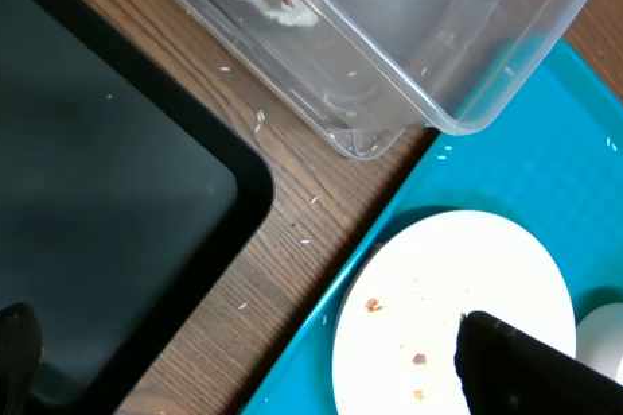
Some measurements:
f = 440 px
Compared with the jaws, the white plate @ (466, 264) is off to the right.
The arm's lateral step to align the jaws with the black tray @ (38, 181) is 4.6 inches left.
The gripper's remaining advance to be level with the white plate is 6.7 inches.
Looking through the camera, the black tray is about 9.4 inches away.
